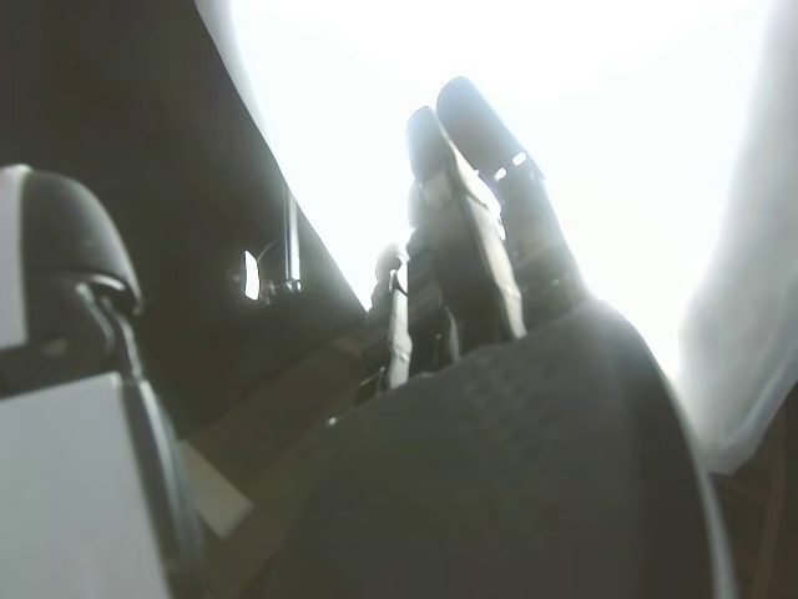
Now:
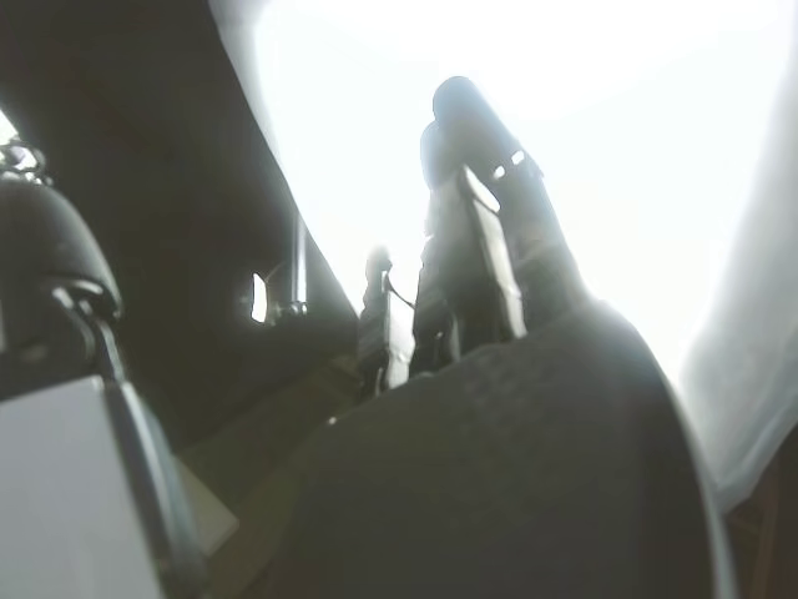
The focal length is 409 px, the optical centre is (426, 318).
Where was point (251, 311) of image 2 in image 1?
[244, 288]
